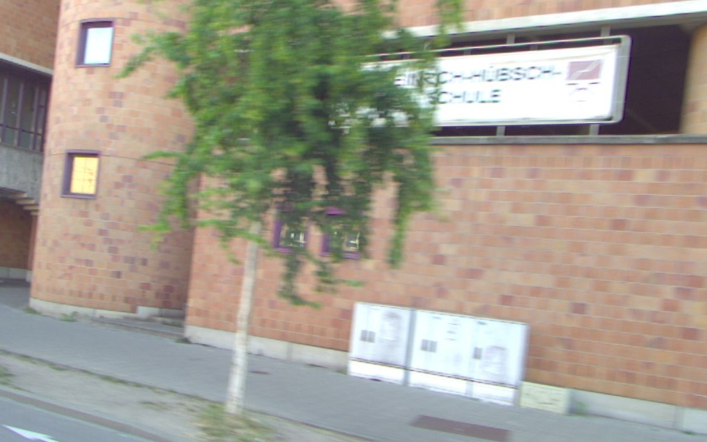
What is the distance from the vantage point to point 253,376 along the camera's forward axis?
35.8ft

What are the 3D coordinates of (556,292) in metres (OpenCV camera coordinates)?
(3.50, 1.21, 11.46)

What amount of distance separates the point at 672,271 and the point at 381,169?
6065mm

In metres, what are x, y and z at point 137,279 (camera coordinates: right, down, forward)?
(-5.60, 1.44, 16.59)

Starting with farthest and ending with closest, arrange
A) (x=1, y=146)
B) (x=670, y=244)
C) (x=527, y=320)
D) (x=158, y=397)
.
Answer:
(x=1, y=146), (x=527, y=320), (x=670, y=244), (x=158, y=397)

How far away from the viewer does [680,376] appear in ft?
34.3

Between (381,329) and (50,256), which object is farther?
(50,256)

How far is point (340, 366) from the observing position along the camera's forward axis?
1295cm

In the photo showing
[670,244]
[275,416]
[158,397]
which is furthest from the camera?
[670,244]

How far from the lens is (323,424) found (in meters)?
7.89

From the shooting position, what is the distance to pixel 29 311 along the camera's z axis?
17.4 meters

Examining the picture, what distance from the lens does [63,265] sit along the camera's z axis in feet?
54.9

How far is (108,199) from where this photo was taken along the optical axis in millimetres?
16656

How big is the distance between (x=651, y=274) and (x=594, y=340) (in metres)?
1.35

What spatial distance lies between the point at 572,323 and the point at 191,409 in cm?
665

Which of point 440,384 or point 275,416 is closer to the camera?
point 275,416

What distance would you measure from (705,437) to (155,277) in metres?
12.6

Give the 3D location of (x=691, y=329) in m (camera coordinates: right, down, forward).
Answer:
(5.30, 1.65, 10.52)

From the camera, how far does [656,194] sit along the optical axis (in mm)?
11060

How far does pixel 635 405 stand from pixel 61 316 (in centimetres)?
1350

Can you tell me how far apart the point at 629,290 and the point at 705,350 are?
55.1 inches

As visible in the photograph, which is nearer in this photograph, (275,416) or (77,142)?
(275,416)

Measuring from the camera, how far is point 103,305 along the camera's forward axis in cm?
1637
